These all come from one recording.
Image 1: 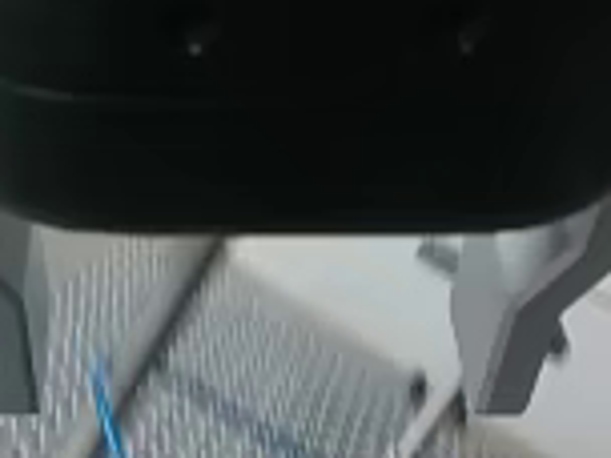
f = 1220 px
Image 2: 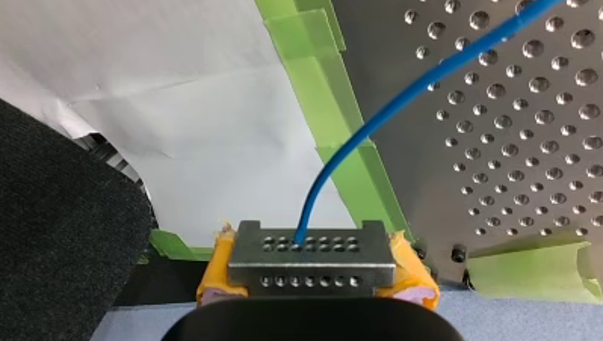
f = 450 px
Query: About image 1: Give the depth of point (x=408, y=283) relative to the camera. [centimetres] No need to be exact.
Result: 124
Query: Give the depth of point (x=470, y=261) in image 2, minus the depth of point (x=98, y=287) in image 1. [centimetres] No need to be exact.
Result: -30
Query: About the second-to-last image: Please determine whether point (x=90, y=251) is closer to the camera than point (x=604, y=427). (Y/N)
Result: Y
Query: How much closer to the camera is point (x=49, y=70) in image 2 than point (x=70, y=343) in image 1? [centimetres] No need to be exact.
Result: 14
